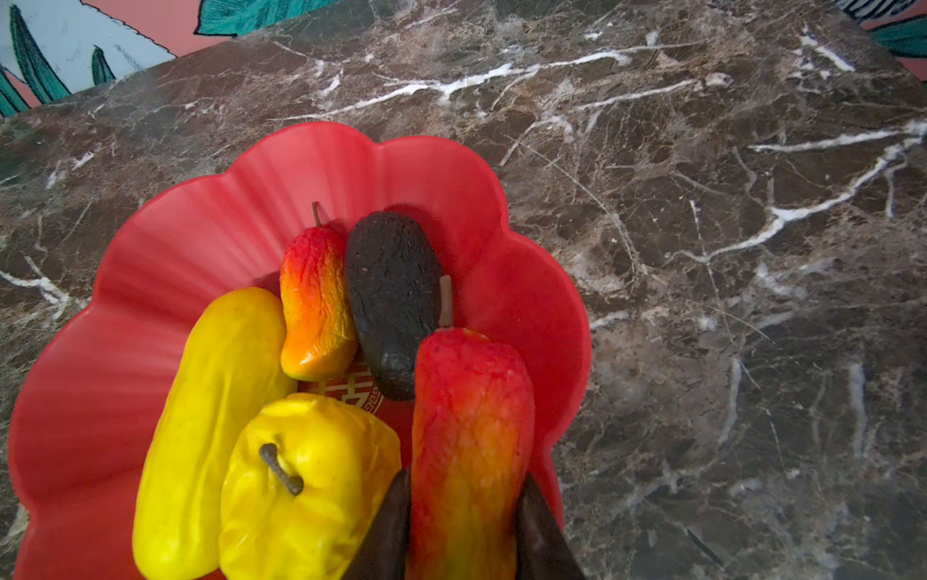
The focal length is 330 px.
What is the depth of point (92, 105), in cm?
29.6
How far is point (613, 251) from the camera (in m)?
0.194
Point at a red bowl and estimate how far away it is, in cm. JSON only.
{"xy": [204, 242], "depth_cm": 18.5}
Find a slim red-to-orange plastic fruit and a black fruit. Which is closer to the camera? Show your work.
Slim red-to-orange plastic fruit: at (474, 391), depth ~ 7.6 cm
Black fruit: at (394, 272), depth ~ 15.0 cm
Compare the depths: 7.6 < 15.0
Closer to the camera: slim red-to-orange plastic fruit
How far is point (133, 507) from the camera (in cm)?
15.4
